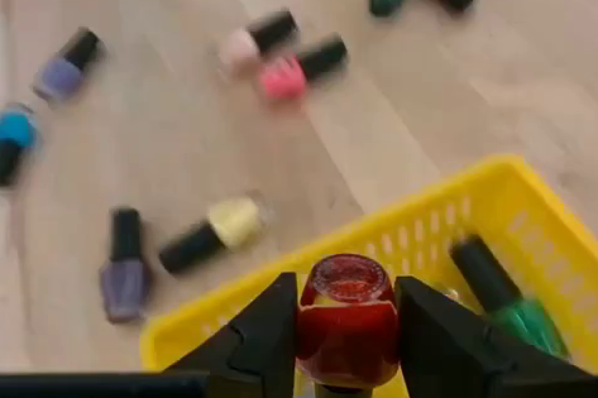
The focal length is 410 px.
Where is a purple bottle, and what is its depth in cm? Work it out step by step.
Position in the image: (61, 77)
Opposite edges: (43, 97), (98, 38)
Apparent span = √((98 - 43)² + (97 - 38)²) = 81 px
Physical span ≈ 6.2 cm
Depth = focal length · physical span / apparent span = 410 · 6.2 / 81 = 31.4 cm
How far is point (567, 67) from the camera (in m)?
0.23
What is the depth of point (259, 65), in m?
0.28
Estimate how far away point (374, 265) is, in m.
0.10
